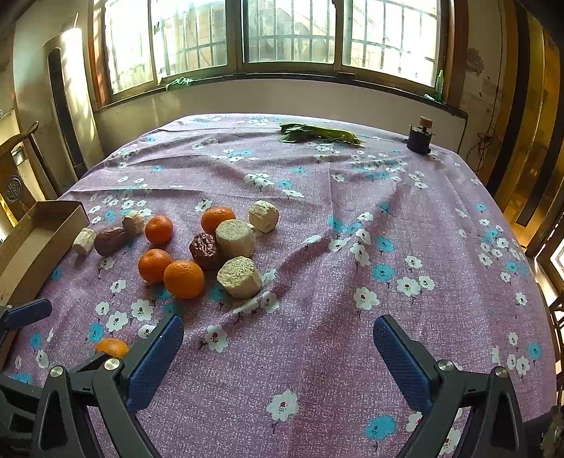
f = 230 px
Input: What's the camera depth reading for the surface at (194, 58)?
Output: 125 cm
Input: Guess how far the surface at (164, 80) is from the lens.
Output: 130 cm
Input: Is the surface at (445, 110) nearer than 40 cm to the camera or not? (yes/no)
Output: no
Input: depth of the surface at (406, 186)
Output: 34 cm
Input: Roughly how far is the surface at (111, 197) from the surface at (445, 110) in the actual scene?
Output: 147 cm
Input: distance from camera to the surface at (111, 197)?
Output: 32 cm
